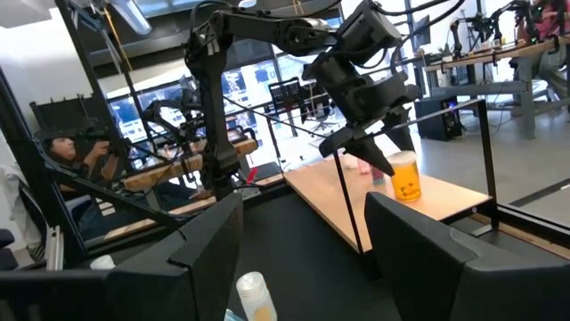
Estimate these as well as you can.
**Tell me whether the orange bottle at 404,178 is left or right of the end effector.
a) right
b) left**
a) right

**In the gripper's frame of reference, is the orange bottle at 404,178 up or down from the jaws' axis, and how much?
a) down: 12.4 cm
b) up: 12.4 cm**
a) down: 12.4 cm

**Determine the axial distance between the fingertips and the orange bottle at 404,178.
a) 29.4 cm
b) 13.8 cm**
a) 29.4 cm

